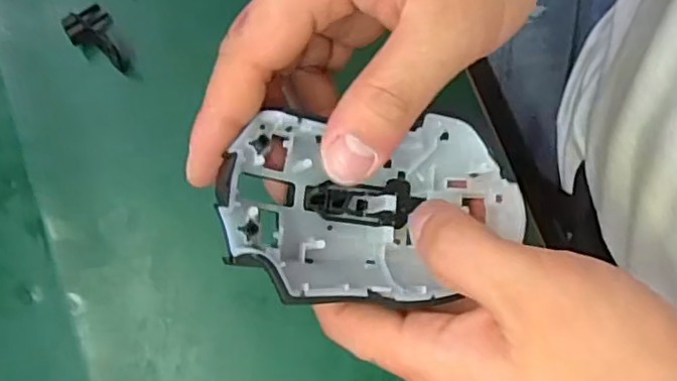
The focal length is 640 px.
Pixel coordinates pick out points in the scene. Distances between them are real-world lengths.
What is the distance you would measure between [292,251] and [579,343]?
0.106m

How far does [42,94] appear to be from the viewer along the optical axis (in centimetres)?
35.9

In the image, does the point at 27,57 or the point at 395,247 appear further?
the point at 27,57

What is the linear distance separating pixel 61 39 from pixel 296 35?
0.207m

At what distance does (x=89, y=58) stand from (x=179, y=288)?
14.1 centimetres

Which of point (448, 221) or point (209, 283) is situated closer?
point (448, 221)

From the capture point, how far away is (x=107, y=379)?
330 mm

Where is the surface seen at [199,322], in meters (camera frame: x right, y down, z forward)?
(-0.073, 0.069, 0.337)

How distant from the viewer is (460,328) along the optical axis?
22.3cm

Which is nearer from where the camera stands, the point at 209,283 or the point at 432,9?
the point at 432,9

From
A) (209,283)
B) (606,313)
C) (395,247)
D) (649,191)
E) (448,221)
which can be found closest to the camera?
(606,313)

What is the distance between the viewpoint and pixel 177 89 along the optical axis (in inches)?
14.52

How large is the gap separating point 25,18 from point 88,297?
0.542 ft

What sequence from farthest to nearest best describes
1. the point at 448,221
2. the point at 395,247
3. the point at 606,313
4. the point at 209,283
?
1. the point at 209,283
2. the point at 395,247
3. the point at 448,221
4. the point at 606,313

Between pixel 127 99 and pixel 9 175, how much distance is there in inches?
2.98

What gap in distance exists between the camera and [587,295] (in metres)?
0.200

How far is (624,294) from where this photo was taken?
0.202m

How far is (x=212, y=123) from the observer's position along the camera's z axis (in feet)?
0.740

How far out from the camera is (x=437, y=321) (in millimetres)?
229

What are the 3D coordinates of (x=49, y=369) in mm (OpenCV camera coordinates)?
(-150, 93, 333)

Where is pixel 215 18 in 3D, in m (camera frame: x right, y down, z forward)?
(-0.073, -0.102, 0.381)

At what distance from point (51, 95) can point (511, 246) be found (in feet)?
0.895

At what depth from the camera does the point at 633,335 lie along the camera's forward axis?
0.199 meters
